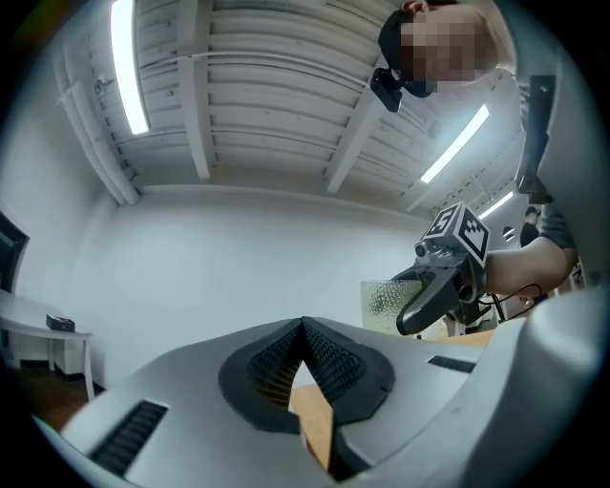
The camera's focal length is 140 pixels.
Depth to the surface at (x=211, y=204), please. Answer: Somewhere near 57.1 inches.
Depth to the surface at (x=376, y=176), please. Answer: Somewhere near 70.8 inches.
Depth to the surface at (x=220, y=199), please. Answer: Somewhere near 59.1 inches.
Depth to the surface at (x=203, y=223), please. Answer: Somewhere near 52.7 inches.
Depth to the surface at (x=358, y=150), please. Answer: Somewhere near 47.9 inches.
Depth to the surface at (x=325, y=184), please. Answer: Somewhere near 70.1 inches.
